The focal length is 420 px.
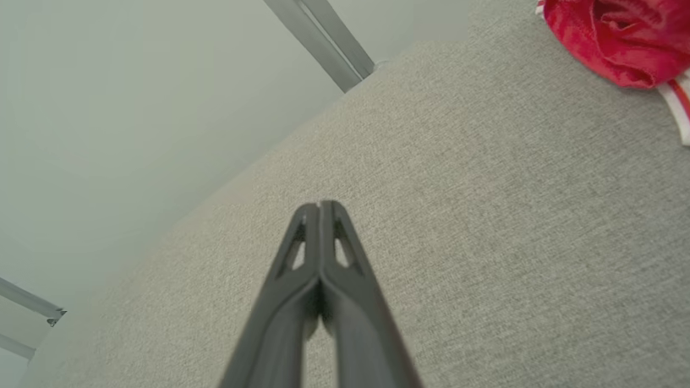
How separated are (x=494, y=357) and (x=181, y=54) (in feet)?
2.195

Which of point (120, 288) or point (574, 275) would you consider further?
point (120, 288)

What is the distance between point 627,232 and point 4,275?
1.268 m

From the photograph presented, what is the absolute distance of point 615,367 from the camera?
0.156 meters

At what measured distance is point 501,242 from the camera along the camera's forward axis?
21.0cm

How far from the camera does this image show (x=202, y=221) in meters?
0.461

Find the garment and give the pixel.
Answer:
[686,6]

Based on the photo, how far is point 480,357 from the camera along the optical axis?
7.27 inches

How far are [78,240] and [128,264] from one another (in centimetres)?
50.7

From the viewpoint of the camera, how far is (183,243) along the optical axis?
0.451 m

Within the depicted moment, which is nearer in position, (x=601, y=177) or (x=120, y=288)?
(x=601, y=177)

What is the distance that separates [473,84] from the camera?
0.975 ft

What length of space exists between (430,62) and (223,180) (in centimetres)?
58.9

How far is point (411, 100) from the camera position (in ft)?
1.093

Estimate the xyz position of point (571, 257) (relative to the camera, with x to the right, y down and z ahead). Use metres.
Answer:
(0.096, 0.027, 0.187)

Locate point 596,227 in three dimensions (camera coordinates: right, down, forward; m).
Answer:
(0.107, 0.014, 0.188)

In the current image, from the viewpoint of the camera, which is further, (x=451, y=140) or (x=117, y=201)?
(x=117, y=201)

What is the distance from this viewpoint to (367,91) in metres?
0.407
